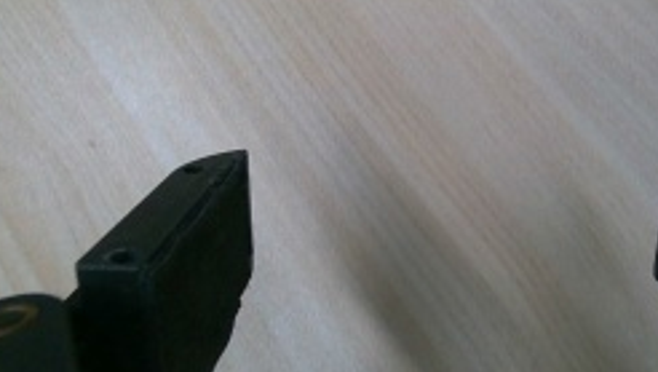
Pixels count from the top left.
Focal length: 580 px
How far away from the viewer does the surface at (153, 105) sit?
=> About 0.144 m from the camera.
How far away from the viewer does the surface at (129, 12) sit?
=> About 0.147 m from the camera.
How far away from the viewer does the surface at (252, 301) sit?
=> About 0.135 m from the camera.
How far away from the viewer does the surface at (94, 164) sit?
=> About 0.146 m from the camera.
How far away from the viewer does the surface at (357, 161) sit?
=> About 0.132 m from the camera.
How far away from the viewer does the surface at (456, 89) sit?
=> About 0.127 m from the camera.
